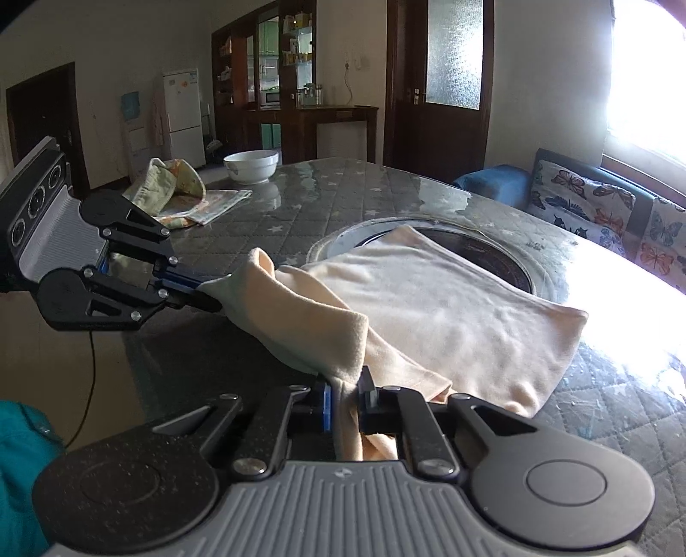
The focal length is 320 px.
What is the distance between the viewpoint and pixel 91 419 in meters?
0.197

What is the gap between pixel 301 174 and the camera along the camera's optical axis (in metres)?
0.739

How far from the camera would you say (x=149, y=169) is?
1.616 feet

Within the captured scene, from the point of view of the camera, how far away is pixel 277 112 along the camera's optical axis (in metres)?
2.007

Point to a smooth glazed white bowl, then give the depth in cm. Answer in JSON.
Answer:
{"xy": [251, 166], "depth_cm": 63.0}

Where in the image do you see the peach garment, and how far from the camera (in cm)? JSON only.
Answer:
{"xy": [450, 317], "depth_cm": 30.5}

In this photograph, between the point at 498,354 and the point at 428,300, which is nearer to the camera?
the point at 498,354

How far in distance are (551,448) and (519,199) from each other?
5.478 feet

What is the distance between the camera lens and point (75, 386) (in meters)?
0.225

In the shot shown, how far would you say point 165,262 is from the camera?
227 millimetres

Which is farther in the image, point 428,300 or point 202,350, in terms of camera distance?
point 428,300

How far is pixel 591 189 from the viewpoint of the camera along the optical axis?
48.35 inches

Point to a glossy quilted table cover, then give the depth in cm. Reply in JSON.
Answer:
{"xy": [325, 201], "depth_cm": 57.4}

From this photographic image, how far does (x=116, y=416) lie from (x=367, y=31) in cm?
282.3

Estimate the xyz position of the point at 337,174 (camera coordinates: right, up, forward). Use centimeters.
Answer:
(-1.3, 29.5, 73.3)

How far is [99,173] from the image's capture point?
3080 mm

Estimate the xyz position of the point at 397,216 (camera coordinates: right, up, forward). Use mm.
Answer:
(91, 134, 516)

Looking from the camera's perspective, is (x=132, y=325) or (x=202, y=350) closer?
(x=132, y=325)

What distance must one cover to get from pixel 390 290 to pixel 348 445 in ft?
0.765

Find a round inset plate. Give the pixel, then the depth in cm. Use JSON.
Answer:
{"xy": [492, 253], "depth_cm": 42.6}

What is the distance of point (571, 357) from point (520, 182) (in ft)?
4.854
